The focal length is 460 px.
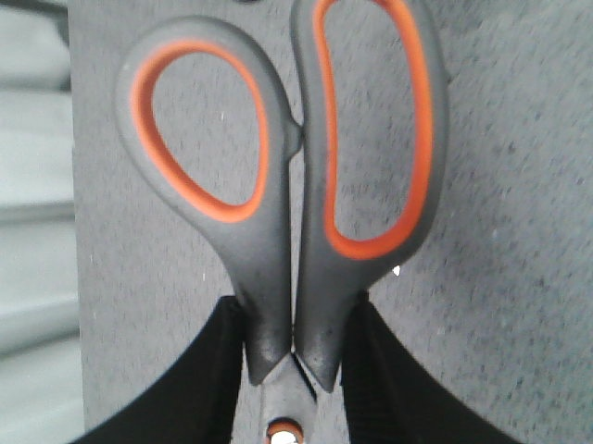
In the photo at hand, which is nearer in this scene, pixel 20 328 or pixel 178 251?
pixel 178 251

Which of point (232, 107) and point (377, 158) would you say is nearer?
point (377, 158)

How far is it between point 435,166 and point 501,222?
216 mm

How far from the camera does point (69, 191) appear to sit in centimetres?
54.1

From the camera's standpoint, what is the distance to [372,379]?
0.08m

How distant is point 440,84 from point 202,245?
357mm

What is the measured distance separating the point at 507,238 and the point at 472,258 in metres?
0.03

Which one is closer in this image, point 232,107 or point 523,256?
point 523,256

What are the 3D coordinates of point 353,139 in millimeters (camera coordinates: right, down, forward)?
(44, -50, 355)

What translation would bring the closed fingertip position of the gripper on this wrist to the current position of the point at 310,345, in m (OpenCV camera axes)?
(0.004, 0.003, 0.001)

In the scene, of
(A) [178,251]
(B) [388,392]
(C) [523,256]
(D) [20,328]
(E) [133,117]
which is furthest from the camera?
(D) [20,328]

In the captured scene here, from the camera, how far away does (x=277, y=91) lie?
10.6cm

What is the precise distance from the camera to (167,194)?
109 millimetres

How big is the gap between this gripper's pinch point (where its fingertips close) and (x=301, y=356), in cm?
0.8

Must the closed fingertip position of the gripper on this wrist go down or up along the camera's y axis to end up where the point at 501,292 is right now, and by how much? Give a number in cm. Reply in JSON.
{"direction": "down", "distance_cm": 2.5}

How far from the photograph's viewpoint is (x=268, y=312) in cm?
11.6

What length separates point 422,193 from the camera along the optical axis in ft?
0.36

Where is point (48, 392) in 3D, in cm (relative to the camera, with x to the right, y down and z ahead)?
(-26.3, 20.0, 48.7)

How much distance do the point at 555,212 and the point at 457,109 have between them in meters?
0.09

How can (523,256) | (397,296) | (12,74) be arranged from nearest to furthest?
(523,256), (397,296), (12,74)

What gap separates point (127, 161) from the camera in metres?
0.49

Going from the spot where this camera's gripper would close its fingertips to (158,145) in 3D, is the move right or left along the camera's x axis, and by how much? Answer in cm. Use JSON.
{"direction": "left", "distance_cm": 3.2}

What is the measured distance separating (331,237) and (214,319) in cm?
3.3

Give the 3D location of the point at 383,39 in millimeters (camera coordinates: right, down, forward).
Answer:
(64, -123, 344)

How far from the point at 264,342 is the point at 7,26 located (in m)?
0.57

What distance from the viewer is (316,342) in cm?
11.7

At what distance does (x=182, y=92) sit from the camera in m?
0.45
